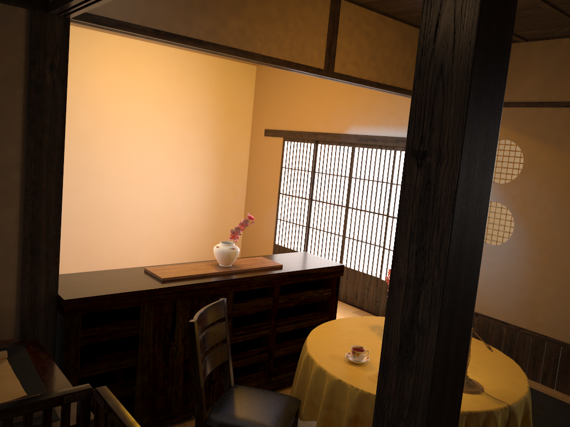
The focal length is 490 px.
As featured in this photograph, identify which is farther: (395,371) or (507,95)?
(507,95)

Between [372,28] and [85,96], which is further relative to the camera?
[85,96]

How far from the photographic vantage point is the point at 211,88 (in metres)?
7.15

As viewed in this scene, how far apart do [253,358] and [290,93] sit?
4.34 metres

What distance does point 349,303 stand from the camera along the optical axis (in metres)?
6.20

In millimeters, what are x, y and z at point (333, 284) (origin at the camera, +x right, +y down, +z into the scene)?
(396, 697, 4011)

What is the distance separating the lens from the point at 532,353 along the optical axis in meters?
4.45

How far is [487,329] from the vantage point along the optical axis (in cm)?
477

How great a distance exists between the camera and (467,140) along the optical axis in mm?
761

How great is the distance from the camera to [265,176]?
743 cm

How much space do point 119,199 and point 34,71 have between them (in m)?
4.20

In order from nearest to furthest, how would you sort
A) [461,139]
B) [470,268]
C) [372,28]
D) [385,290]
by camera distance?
[461,139] < [470,268] < [372,28] < [385,290]

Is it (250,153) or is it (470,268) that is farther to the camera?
(250,153)

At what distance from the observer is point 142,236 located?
6.79 m

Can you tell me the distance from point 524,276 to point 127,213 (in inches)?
189

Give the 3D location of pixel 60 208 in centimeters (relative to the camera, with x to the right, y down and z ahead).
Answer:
(-120, 5, 265)

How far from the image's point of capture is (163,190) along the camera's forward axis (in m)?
6.90

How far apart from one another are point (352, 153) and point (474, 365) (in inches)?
141

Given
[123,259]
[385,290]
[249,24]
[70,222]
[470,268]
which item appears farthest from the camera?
[123,259]

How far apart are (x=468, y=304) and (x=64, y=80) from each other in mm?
2399

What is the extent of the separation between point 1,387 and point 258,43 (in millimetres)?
2439

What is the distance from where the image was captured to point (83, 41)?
5.94 meters

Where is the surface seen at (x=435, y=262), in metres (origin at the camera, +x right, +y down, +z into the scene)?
(0.24, 0.10, 0.79)
